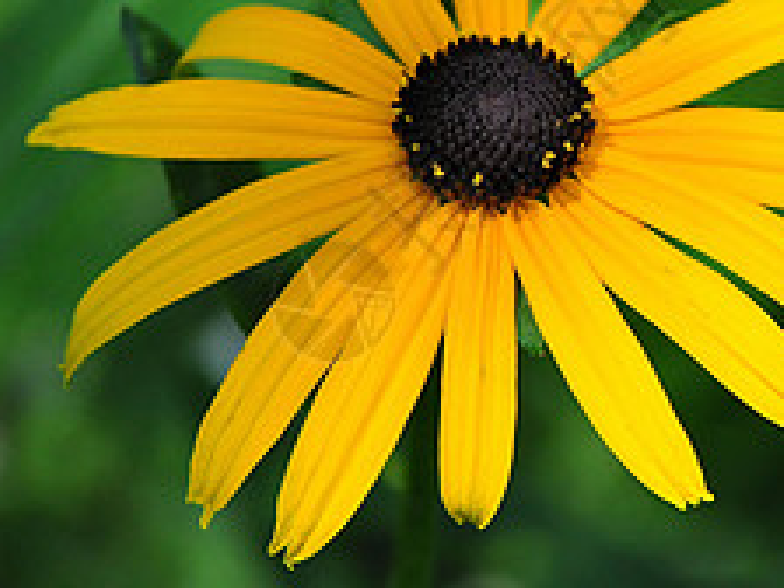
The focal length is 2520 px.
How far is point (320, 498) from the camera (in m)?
0.189
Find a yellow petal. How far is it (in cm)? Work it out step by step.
Position in the image: (215, 120)
Edge pixels: (26, 138), (390, 120)
Span in pixels = √((390 - 26)² + (138 - 120)²) = 364 px
Actual span ≈ 2.9 cm
Depth = focal length × actual span / span in pixels = 2520 × 2.9 / 364 = 20.1 cm
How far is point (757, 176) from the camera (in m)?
0.203
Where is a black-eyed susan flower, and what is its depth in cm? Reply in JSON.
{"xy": [502, 201], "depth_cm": 21.1}
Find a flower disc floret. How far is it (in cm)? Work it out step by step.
Position in the image: (491, 120)
Edge pixels: (393, 127), (589, 113)
Span in pixels = √((589 - 393)² + (127 - 113)²) = 196 px
Actual span ≈ 1.6 cm
Depth = focal length × actual span / span in pixels = 2520 × 1.6 / 196 = 20.6 cm
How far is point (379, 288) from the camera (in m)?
0.201
